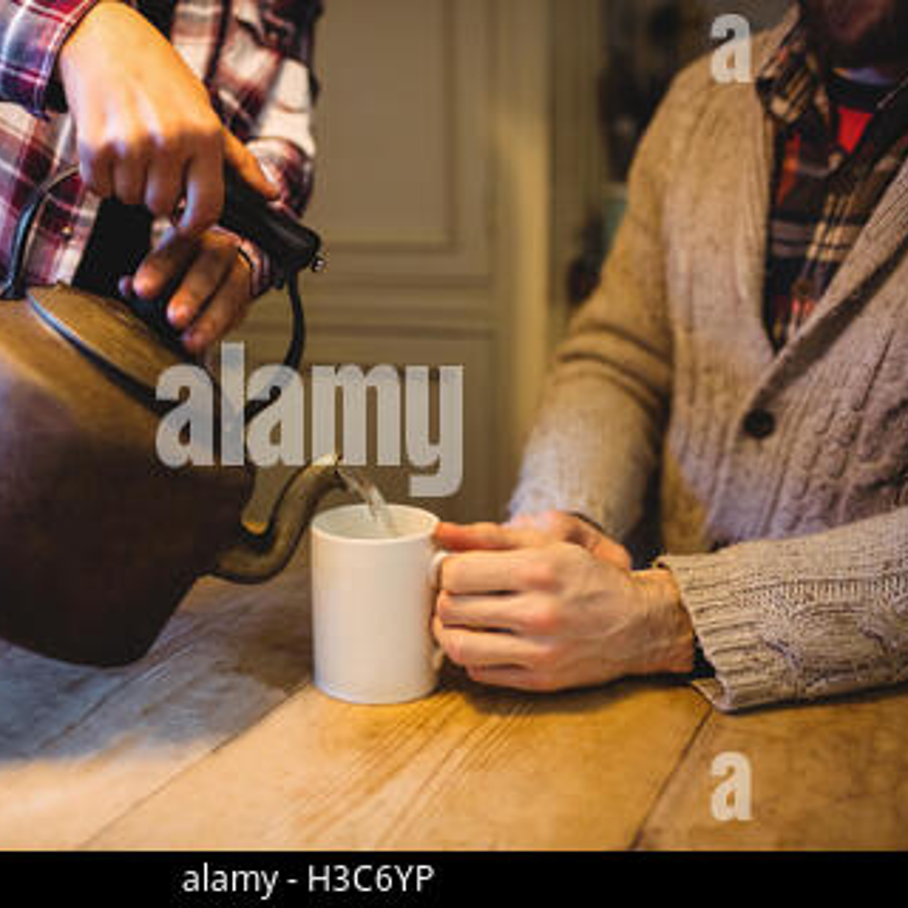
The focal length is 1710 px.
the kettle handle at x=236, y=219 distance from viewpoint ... 36.3 in
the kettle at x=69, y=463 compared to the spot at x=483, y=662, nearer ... The kettle at x=69, y=463
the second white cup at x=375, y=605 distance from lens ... 36.9 in
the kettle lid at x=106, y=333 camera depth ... 33.7 in
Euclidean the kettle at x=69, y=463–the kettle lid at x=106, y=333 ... 3.0 in
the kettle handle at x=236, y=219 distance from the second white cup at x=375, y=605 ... 8.8 in
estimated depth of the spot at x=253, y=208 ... 36.2 in
